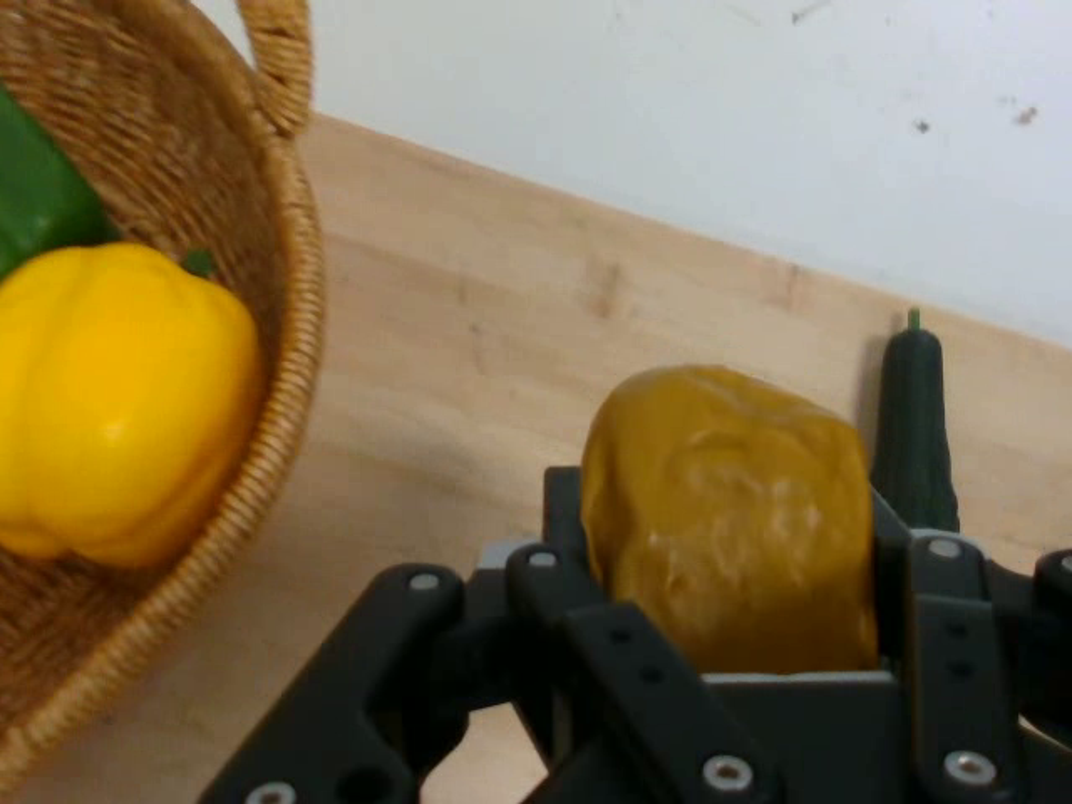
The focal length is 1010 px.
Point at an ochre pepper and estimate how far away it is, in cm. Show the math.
Location: (729, 511)
Opposite edges: (583, 525), (871, 513)
Apparent size = sqrt((871 - 583)^2 + (525 - 513)^2) = 288 px
True size: about 4.5 cm
Depth = focal length * true size / apparent size = 1010 * 4.5 / 288 = 15.8 cm
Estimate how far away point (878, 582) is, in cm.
15.6
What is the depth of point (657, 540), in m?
0.151
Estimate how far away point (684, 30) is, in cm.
41.2
